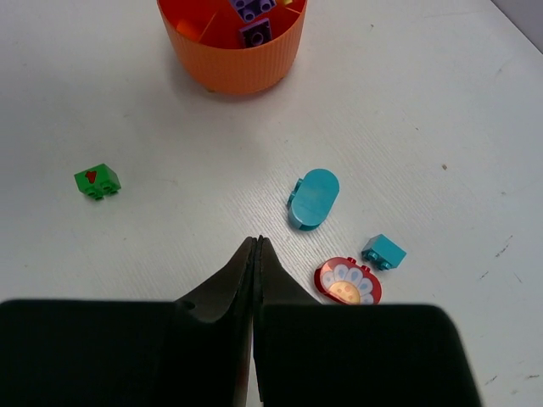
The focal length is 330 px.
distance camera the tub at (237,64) 32.1 cm.
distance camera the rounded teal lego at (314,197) 33.7 cm.
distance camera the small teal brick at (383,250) 32.8 cm.
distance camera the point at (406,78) 41.4 cm.
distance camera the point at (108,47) 40.6 cm.
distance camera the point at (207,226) 35.7 cm.
